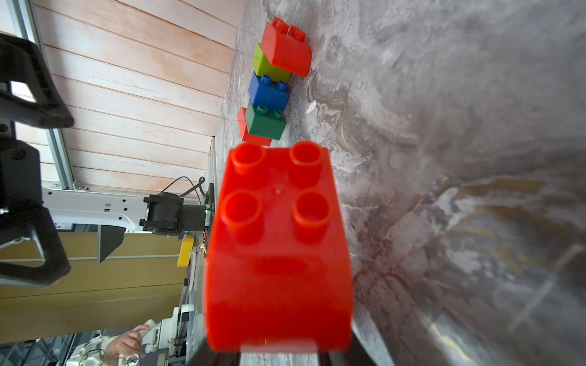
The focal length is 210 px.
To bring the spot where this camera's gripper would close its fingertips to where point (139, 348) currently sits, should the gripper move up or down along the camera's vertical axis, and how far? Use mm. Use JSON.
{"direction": "down", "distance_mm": 574}

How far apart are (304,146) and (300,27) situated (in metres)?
0.166

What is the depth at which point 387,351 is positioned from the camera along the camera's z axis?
84mm

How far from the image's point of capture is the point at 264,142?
0.218 m

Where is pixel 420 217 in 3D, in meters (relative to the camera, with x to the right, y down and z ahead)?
(0.053, 0.013, 0.078)

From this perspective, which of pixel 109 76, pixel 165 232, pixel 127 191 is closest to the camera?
pixel 165 232

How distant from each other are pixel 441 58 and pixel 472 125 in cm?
2.9

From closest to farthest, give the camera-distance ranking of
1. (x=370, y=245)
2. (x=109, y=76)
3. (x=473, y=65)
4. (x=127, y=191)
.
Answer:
(x=473, y=65) → (x=370, y=245) → (x=109, y=76) → (x=127, y=191)

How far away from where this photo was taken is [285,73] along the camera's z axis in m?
0.193

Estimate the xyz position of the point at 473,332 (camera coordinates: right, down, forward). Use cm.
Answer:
(5.8, 4.2, 6.1)

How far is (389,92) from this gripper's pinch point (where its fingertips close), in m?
0.102

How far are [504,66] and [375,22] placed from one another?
0.223 ft

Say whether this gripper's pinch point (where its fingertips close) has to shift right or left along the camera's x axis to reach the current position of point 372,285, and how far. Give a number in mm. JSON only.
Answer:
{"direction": "right", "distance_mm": 41}

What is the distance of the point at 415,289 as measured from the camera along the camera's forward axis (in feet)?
0.252

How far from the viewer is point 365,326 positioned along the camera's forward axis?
9.5 cm

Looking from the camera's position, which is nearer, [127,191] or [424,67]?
[424,67]

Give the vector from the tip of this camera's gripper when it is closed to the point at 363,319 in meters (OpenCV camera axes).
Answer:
(0.038, 0.010, 0.001)

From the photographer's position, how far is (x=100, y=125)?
60.8 centimetres

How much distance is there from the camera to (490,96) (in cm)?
6.3

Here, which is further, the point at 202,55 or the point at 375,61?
the point at 202,55

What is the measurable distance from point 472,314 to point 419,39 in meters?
0.096

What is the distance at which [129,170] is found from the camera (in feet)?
2.355

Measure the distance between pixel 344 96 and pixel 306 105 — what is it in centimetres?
4.5

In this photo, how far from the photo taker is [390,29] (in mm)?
99

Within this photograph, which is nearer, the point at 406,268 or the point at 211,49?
the point at 406,268

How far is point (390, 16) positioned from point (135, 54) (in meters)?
0.643

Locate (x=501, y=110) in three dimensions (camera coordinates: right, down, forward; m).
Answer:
(0.065, -0.019, 0.061)
